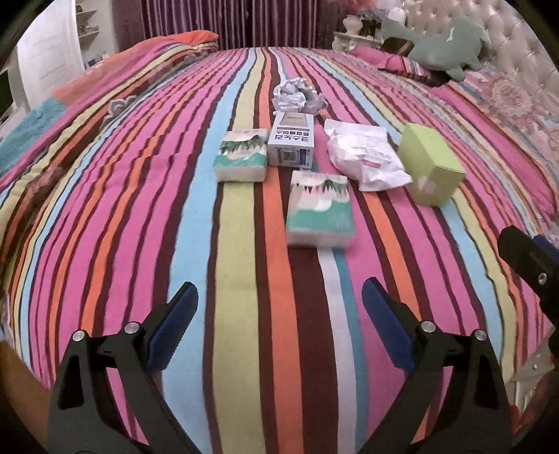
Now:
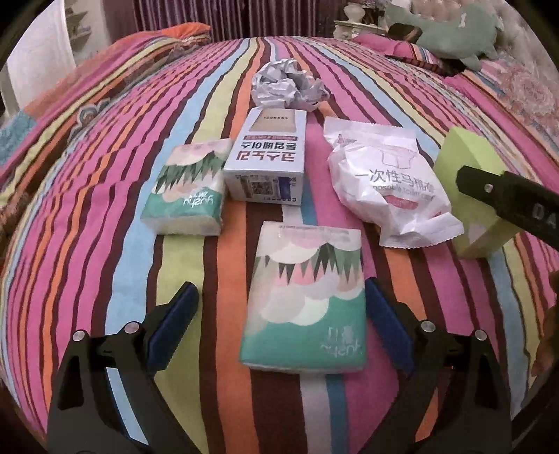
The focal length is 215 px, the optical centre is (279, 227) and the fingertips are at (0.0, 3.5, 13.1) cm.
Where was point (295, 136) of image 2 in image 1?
[307, 129]
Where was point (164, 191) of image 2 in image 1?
[228, 154]
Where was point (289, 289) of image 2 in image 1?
[310, 196]
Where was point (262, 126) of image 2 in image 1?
[287, 122]
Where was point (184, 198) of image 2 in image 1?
[244, 157]
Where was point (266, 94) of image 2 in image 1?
[284, 102]
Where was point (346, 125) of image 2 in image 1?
[338, 124]
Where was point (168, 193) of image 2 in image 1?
[231, 155]
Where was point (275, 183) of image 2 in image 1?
[297, 153]
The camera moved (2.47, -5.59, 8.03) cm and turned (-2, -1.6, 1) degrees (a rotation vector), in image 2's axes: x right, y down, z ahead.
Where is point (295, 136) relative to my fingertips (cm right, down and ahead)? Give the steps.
Same point in image 1: (307, 129)
Lens distortion: too large to triangulate
Estimated depth ~ 13.2 cm
Right of the camera ~ 1.1 cm
Down from the camera ~ -5.9 cm
Offset = (right, down, depth) - fingertips = (1.1, -5.9, 13.2) - (0.0, 3.5, 13.1) = (1.1, -9.4, 0.1) cm
Between the fingers? no
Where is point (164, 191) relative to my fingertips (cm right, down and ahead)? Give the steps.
Same point in image 1: (228, 154)
Lens distortion: too large to triangulate
Estimated depth ~ 11.9 cm
Right of the camera ~ -7.1 cm
Down from the camera ~ -2.2 cm
Offset = (right, down, depth) - fingertips = (-7.1, -2.2, 11.9) - (0.0, 3.5, 13.1) = (-7.1, -5.7, -1.2) cm
Between the fingers? no
